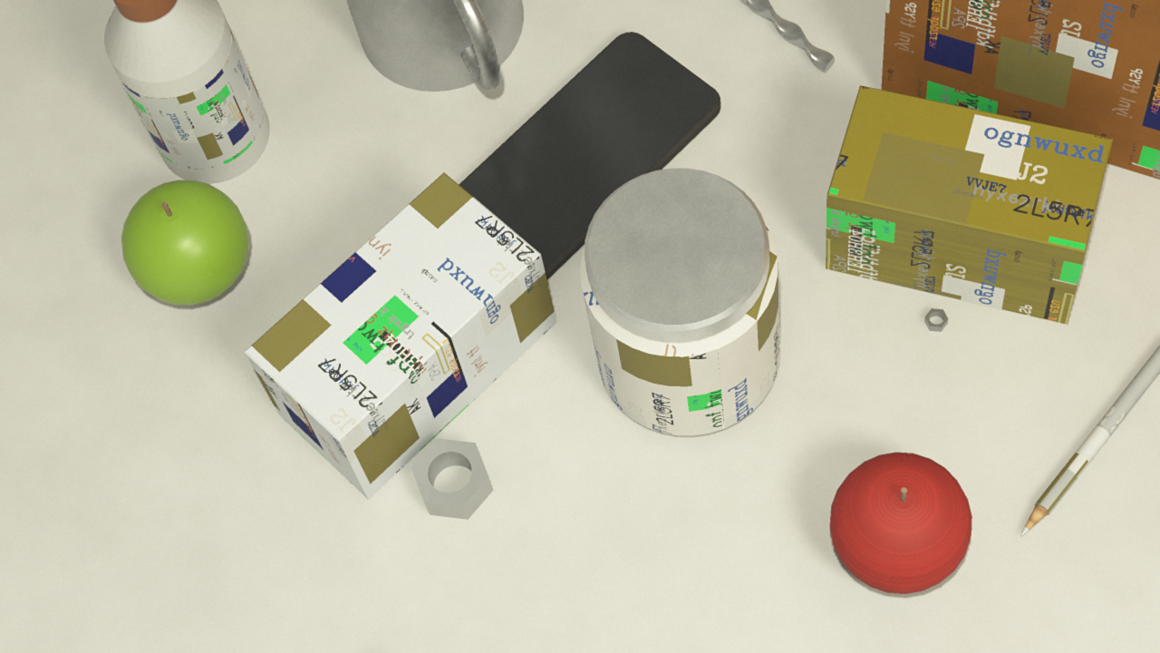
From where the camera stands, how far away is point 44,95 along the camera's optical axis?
1.12 metres

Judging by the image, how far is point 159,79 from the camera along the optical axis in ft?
3.27

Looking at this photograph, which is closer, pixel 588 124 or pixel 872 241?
pixel 872 241

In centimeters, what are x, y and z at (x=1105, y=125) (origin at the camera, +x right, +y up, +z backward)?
(25.1, 9.6, -100.8)

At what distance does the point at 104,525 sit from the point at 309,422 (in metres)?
0.12

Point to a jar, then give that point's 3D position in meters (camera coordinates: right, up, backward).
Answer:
(682,301), at (0.044, 0.011, -0.900)

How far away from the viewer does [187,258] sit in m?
1.01

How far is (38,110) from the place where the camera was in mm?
1112

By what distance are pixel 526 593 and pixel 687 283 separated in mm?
170

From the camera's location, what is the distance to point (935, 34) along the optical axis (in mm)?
1000

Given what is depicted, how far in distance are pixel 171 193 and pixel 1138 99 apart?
0.46 m

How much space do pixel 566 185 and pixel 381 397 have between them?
0.17m

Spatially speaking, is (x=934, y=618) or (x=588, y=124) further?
(x=588, y=124)

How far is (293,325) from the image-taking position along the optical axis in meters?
0.96

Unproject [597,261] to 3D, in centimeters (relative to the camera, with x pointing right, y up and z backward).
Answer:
(0.8, 2.8, -91.2)

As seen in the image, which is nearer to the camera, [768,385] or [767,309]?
[767,309]

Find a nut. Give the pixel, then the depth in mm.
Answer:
(939, 314), 1007 mm

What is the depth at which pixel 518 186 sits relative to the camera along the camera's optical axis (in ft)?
3.46

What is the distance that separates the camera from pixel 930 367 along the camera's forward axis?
998mm
